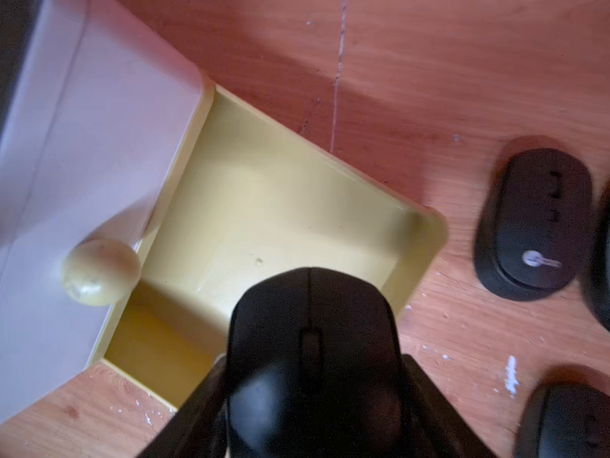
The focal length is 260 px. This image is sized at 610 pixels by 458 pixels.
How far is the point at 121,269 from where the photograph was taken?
0.119 metres

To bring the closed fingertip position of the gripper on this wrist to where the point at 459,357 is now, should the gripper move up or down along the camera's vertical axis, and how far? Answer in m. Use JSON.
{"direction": "down", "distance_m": 0.046}

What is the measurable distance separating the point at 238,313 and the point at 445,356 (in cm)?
18.7

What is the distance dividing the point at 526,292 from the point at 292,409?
17.4 centimetres

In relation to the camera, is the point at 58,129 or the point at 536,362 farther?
the point at 536,362

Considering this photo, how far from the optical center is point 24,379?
136 mm

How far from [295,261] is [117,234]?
0.392 ft

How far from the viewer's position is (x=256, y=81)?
20.9 cm

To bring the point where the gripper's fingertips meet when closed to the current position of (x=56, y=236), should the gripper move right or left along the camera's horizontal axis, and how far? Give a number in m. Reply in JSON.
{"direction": "left", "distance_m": 0.109}

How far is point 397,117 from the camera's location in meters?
0.189

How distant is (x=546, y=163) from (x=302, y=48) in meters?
0.188

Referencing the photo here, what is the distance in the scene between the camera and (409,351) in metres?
0.206

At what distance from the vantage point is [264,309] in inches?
3.48

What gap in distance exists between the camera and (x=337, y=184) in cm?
20.2

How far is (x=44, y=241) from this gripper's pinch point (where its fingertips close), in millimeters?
121

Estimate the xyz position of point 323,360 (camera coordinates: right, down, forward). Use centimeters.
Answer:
(0.6, 3.7, 7.8)

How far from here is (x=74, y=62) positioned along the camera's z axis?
91 mm

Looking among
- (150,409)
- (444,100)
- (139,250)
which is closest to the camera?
(139,250)

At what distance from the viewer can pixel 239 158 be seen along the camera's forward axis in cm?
21.5

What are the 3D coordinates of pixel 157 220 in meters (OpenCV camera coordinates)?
(-0.087, -0.005, 0.157)

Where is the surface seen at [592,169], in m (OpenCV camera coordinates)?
(0.202, -0.039, 0.168)

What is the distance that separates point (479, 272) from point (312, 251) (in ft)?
0.411

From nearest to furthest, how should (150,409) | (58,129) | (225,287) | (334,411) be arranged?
(334,411) < (58,129) < (225,287) < (150,409)

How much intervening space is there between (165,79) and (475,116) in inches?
7.76

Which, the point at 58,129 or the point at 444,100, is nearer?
the point at 58,129

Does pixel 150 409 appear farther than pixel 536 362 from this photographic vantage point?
Yes

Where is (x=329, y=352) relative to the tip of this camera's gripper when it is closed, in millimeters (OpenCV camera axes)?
(2, -14, -17)
